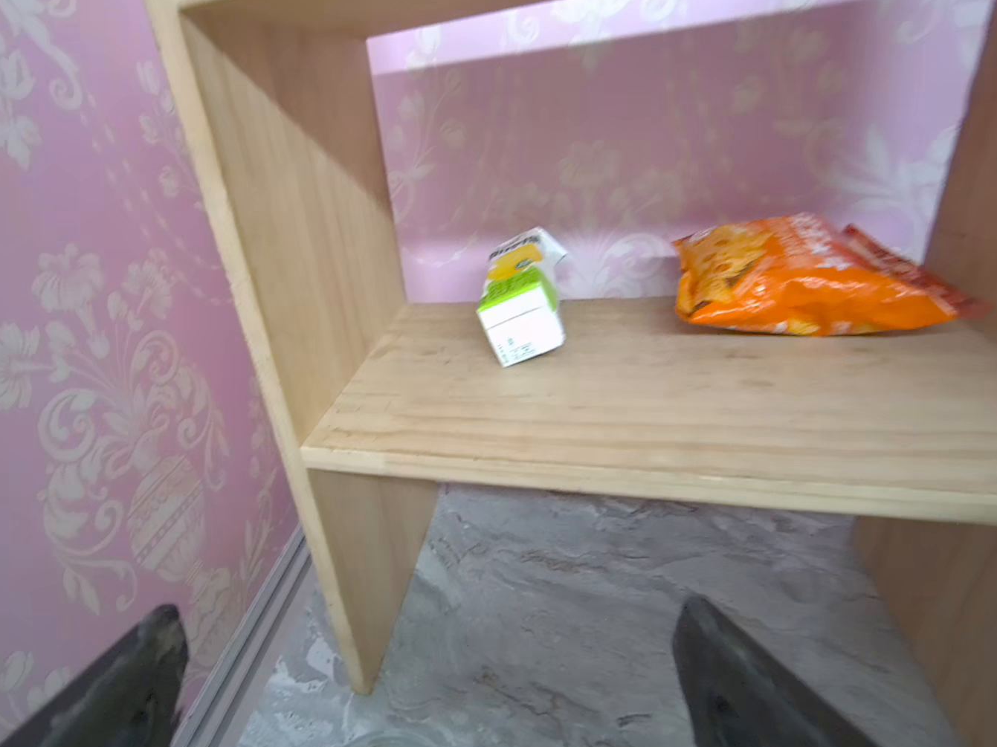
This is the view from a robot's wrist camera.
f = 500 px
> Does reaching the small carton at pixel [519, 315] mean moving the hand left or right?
right
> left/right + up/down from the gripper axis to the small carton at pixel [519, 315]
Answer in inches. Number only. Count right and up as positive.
[2.1, -1.5]
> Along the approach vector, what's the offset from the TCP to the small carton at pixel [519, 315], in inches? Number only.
8.7
